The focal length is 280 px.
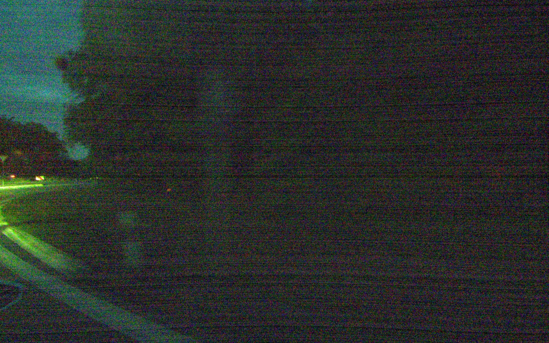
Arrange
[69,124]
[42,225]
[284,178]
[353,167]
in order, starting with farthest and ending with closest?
1. [69,124]
2. [42,225]
3. [284,178]
4. [353,167]

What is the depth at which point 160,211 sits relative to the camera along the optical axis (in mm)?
9454

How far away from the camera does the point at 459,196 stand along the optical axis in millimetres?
5304

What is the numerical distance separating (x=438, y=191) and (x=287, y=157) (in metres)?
3.24

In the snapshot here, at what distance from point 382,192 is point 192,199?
6.76m

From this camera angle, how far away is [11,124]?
54.9 m

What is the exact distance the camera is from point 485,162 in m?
5.32

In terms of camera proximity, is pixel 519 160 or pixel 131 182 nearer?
pixel 519 160

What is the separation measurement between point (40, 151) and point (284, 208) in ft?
247

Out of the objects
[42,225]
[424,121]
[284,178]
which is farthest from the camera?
[42,225]

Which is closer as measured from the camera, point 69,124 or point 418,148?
point 418,148

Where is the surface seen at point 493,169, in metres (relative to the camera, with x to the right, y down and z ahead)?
(4.03, -0.12, 5.17)

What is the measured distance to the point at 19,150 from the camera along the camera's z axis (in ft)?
184

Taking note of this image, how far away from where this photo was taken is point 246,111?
8.11m

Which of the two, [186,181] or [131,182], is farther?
[131,182]

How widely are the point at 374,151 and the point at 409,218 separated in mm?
1510

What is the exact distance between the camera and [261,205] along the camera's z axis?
7.63m

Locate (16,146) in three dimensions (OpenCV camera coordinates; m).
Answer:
(-59.38, -6.62, 64.51)

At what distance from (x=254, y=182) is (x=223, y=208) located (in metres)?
1.46

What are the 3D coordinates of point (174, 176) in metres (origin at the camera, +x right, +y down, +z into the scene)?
(-3.68, 0.00, 10.33)

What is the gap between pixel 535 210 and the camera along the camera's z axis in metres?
4.77

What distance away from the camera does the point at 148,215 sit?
30.6 feet

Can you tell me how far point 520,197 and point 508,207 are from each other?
29cm
